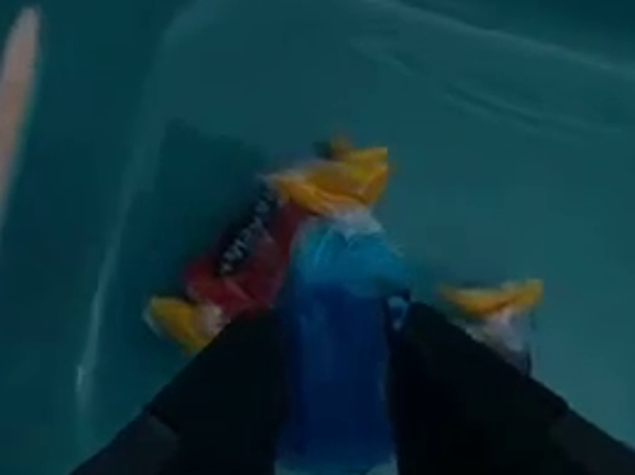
(1) In terms of distance to the camera, which is greater: the spot at column 202, row 314 or the spot at column 40, row 84?
[a] the spot at column 40, row 84
[b] the spot at column 202, row 314
Solution: b
(2) In terms of distance to the camera, which is greater: the spot at column 55, row 459 or the spot at column 415, row 356?
[a] the spot at column 415, row 356
[b] the spot at column 55, row 459
Solution: b
(3) In terms of distance to the camera, which is greater: the spot at column 55, row 74 or the spot at column 383, row 77?
[a] the spot at column 383, row 77
[b] the spot at column 55, row 74
Solution: a
(4) how far is it the spot at column 40, row 84 to the spot at column 202, row 314
[a] 12 centimetres
[b] 6 centimetres
Solution: b
